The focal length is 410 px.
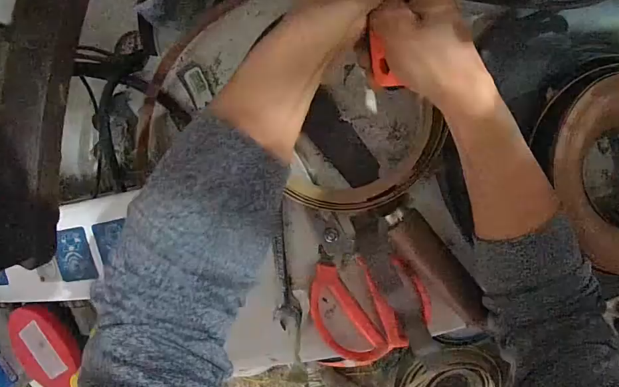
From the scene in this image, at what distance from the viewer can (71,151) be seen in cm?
37.8

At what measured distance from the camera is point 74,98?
1.222 ft

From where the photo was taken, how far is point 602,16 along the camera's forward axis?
282 millimetres

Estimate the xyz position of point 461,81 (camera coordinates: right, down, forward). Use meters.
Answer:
(0.091, -0.067, 0.230)

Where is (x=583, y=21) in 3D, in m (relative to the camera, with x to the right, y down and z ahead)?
(0.242, -0.150, 0.284)

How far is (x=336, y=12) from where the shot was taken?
214mm

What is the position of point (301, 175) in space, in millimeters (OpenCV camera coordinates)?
(-7, -15, 355)

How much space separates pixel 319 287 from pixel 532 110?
0.795 feet

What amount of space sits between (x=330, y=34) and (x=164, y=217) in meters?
0.13

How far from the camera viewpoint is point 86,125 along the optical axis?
0.37 meters

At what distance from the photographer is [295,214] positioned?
0.37 meters

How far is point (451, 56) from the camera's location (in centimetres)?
22.5

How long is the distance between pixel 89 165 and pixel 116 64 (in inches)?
4.32

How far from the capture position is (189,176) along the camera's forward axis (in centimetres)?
20.1

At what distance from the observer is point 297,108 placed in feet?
0.72

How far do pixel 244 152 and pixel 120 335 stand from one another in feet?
0.37
